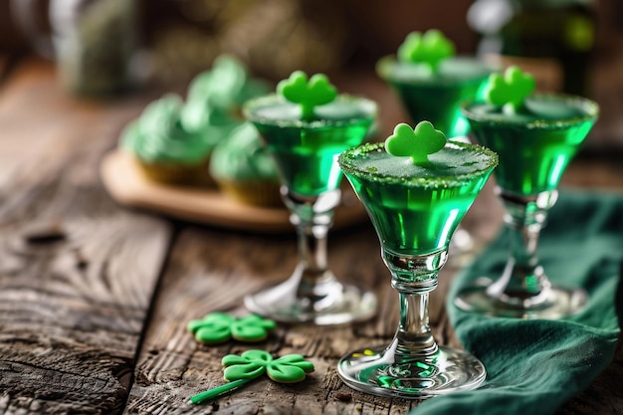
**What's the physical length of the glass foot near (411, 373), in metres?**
0.078 metres.

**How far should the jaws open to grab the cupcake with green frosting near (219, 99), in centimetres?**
6.4 centimetres.

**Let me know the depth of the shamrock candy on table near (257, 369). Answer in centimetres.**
83.3 centimetres.

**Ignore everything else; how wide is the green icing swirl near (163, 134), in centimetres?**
6.2 centimetres.

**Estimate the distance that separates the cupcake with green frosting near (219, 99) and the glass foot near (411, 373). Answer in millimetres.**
438 millimetres.

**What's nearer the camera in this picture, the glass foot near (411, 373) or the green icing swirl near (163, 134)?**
The glass foot.

